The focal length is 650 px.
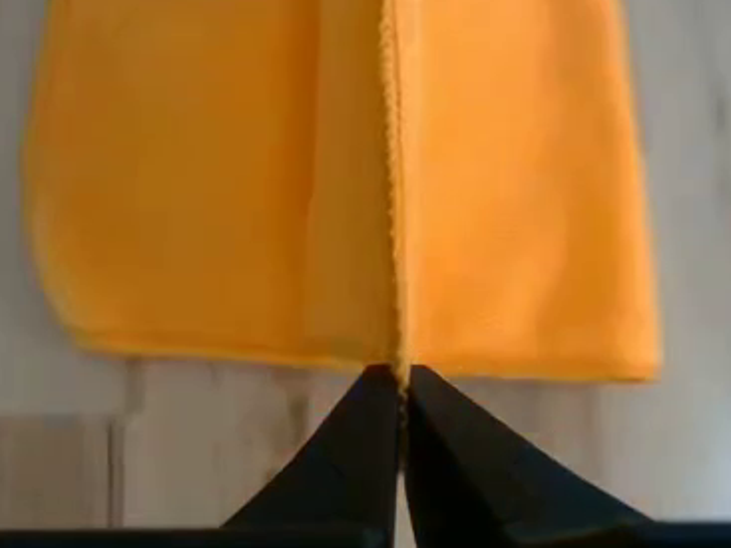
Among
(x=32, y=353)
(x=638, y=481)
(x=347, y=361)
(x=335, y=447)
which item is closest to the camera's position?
(x=335, y=447)

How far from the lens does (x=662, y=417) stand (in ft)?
0.720

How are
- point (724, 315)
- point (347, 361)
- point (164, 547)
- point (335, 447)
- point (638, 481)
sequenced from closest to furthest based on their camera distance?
point (164, 547) → point (335, 447) → point (347, 361) → point (638, 481) → point (724, 315)

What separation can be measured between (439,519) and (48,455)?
117mm

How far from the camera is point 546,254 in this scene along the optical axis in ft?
0.689

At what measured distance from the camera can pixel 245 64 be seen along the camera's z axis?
7.64 inches

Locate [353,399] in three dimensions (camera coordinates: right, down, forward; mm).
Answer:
(-2, 18, 91)

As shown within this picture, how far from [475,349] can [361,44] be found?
0.332 ft

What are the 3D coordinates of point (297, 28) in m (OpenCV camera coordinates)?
(-0.021, -0.077, 0.202)

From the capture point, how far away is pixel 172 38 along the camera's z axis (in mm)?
189

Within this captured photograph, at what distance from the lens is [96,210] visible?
0.561 ft

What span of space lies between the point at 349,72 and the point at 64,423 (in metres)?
0.129

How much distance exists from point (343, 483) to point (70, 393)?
120mm

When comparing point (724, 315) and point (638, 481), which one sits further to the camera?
point (724, 315)

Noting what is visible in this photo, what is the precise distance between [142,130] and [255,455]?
95 mm

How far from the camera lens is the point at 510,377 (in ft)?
0.654

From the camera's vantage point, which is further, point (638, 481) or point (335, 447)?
point (638, 481)

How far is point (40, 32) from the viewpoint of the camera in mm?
179

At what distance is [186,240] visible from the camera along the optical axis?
17.6 cm

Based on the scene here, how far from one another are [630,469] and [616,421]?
0.61 inches

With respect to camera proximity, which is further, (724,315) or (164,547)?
(724,315)

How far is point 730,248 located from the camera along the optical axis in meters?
0.248

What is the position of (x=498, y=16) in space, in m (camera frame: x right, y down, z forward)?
(0.047, -0.091, 0.232)
